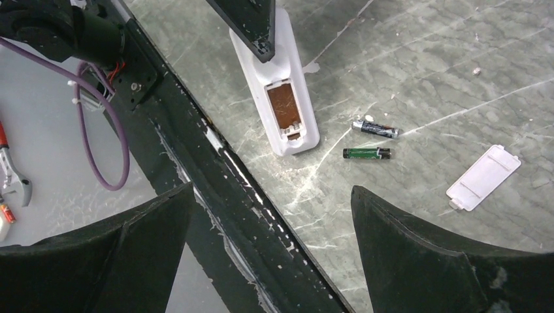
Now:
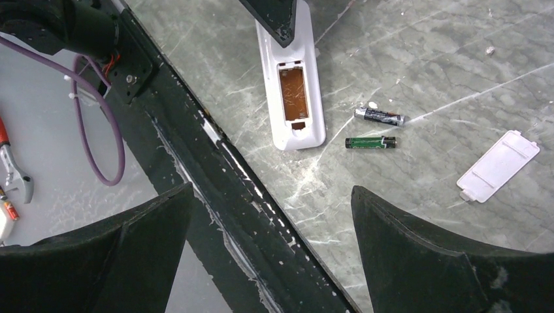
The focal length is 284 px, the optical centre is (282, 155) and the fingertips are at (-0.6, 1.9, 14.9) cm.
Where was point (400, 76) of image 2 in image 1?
[395, 92]
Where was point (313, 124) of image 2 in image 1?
[308, 134]
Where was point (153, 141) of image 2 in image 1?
[156, 147]
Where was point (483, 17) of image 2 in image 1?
[471, 40]
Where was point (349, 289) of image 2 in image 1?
[344, 292]
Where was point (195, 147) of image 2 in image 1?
[197, 153]
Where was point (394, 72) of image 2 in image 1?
[389, 88]
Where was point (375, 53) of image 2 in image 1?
[372, 70]
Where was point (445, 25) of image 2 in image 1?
[436, 46]
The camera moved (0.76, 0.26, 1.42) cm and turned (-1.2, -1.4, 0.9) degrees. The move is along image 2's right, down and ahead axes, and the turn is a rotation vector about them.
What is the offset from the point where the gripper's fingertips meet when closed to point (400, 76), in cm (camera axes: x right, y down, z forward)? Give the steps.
In image 1: (395, 92)
Lens distortion: small
Corrected for the turn = (395, 92) rotated by (1.2, 1.4, -0.9) degrees = (403, 83)
Shift in y = 83 - 76 = 7 px, too small to triangulate
Depth by eye ≈ 24.4 cm
Right of the camera ≈ 10.3 cm
Down from the camera ≈ -6.8 cm
From the fingertips = (right, down, depth) - fingertips = (10.3, -6.8, 24.4) - (-0.6, 1.9, 14.9) = (10.9, -8.7, 9.5) cm
Is that point where the fingertips would close? no
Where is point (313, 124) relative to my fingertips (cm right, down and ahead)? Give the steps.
In image 1: (308, 134)
Lens distortion: small
Corrected for the turn = (308, 134) rotated by (1.2, 1.4, -0.9) degrees = (315, 127)
Shift in y = 127 - 124 = 3 px, too small to triangulate
Depth by eye ≈ 25.6 cm
Right of the camera = (x - centre x) · depth / focal length = (313 - 282) · 25.6 / 284 = 2.8 cm
Down from the camera = (y - centre y) · depth / focal length = (124 - 155) · 25.6 / 284 = -2.8 cm
From the fingertips = (right, down, depth) - fingertips = (2.8, -2.8, 25.6) - (-0.6, 1.9, 14.9) = (3.4, -4.7, 10.7) cm
Is that point where the fingertips would close? no
